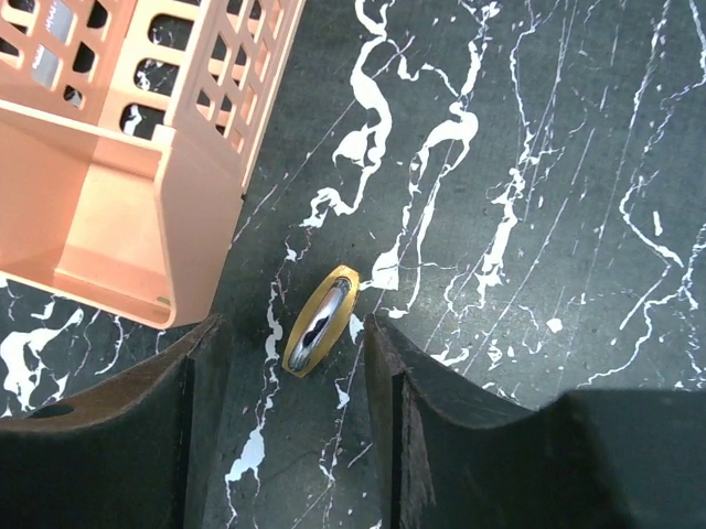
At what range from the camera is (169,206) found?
153 mm

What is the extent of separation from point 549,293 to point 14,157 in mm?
237

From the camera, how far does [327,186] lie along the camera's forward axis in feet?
0.755

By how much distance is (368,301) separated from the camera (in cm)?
22.6

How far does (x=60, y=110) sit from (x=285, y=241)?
0.383 feet

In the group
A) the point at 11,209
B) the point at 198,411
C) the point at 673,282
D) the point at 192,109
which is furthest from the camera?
the point at 673,282

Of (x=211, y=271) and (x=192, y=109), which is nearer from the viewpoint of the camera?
(x=192, y=109)

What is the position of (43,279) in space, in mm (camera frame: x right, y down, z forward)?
(-139, 7, 204)

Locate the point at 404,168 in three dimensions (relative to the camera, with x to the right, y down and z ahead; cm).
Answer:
(2.4, -4.6, 22.9)

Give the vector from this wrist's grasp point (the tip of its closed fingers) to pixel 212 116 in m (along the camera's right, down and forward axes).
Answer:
(-0.034, -0.073, 0.024)

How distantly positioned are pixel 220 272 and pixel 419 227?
9.8 centimetres

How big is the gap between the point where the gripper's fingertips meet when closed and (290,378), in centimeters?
8.6

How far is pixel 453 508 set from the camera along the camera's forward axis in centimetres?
6.4

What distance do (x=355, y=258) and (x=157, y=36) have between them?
15.2 centimetres

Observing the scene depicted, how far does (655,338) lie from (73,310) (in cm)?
27.6

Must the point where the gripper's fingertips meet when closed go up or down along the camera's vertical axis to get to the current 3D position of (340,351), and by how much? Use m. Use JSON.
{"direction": "down", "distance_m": 0.022}

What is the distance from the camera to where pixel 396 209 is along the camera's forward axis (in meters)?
0.228

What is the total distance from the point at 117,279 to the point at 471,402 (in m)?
0.200

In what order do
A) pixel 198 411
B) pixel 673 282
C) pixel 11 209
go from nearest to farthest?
pixel 198 411, pixel 11 209, pixel 673 282

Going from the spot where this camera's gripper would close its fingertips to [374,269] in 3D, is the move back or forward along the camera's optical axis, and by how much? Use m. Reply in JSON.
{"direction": "forward", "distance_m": 0.079}

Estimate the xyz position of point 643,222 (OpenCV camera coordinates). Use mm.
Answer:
(131, -19, 225)

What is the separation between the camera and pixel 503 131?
0.229 m

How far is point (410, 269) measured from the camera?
0.226 metres

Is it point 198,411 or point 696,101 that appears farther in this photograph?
point 696,101

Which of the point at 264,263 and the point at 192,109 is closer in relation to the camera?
the point at 192,109

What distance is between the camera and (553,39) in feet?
0.758

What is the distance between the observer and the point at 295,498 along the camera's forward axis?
222mm
